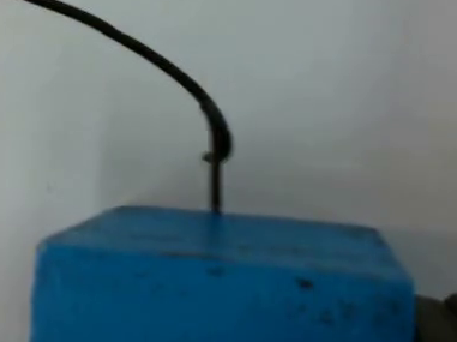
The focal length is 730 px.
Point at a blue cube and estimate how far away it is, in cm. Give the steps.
Position in the image: (174, 313)
Edge pixels: (32, 313), (414, 313)
Span in the image = 414 - 32 = 382 px
True span ≈ 5.0 cm
Distance = focal length × true span / span in the image = 730 × 5.0 / 382 = 9.6 cm
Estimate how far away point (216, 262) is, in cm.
9.5
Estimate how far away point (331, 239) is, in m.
0.119
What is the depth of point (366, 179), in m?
0.139
